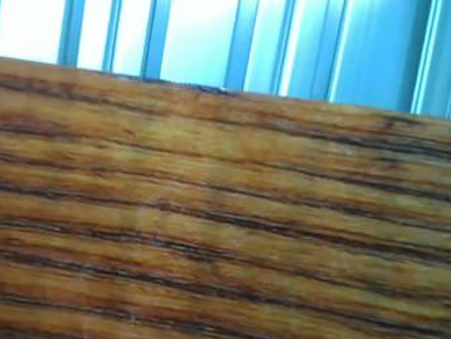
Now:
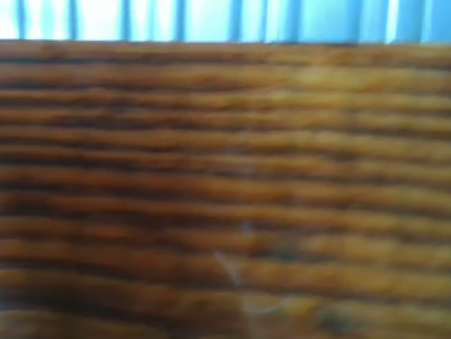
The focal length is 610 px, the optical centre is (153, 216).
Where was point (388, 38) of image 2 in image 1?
[281, 93]
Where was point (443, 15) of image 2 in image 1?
[358, 66]
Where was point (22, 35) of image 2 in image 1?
out of view
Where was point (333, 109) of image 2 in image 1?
[198, 181]
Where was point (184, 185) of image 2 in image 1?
out of view
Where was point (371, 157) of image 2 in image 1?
[246, 257]
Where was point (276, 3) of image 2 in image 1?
[128, 18]
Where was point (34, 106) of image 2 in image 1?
out of view
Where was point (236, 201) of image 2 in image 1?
[49, 300]
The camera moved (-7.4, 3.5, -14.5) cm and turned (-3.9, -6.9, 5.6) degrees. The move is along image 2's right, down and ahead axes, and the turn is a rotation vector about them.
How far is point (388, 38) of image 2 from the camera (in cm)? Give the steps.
In image 1: (281, 93)
Lens distortion: small
With the camera's turn undone = (281, 93) rotated by (3.9, 6.9, -5.6) degrees = (347, 28)
Shift in x = 347 - 388 = -41 px
Pixels from centre = 347 - 153 = 194 px
Depth = (focal length * move right - pixels from centre * move ahead) / shift = (610 * (-7.4) - 194 * (-14.5)) / (-41) = (-4514 - (-2813)) / (-41) = -1701 / (-41) = 41.5 cm
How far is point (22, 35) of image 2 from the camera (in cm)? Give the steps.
In image 1: out of view, so can't triangulate
Depth by eye ~ 46.2 cm
